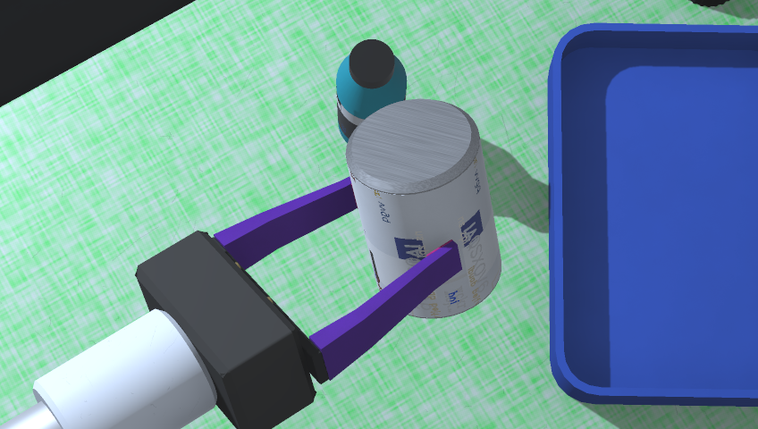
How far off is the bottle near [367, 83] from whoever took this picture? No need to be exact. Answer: 4 feet
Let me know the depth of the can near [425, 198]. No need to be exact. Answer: 3 feet
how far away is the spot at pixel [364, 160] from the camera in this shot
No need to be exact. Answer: 3 feet
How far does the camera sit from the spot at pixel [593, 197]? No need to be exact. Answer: 4 feet
